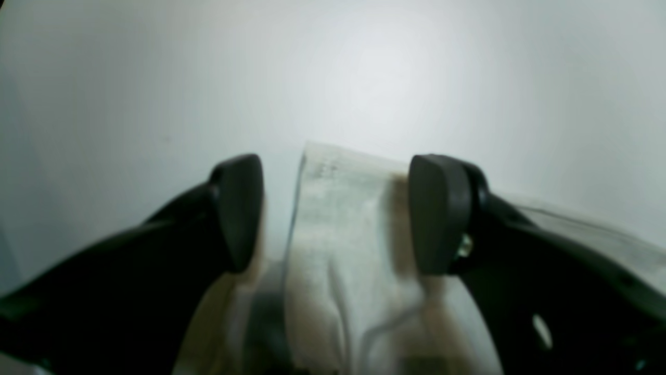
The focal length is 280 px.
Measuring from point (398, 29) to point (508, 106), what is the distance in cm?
6.7

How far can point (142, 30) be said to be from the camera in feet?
0.481

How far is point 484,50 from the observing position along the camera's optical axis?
14.1 centimetres

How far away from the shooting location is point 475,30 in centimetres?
14.1

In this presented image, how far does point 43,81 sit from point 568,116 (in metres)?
0.276

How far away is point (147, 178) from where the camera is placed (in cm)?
14.9

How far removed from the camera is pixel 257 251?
14.3 cm

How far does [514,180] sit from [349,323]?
106 mm

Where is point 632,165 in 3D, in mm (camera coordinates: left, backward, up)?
(-148, -139, 13)

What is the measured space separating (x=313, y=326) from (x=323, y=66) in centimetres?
12.4

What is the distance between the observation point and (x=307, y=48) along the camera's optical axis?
0.144 m

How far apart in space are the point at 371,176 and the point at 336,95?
0.155 ft

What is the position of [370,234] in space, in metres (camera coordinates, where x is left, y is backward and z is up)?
(-0.014, -0.128, -0.020)

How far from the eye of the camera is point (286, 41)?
145 mm

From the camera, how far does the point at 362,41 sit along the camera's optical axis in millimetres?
143

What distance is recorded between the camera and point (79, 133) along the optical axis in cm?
14.9

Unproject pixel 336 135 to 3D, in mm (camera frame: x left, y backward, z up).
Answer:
(1, -145, 28)

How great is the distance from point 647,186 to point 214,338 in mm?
224
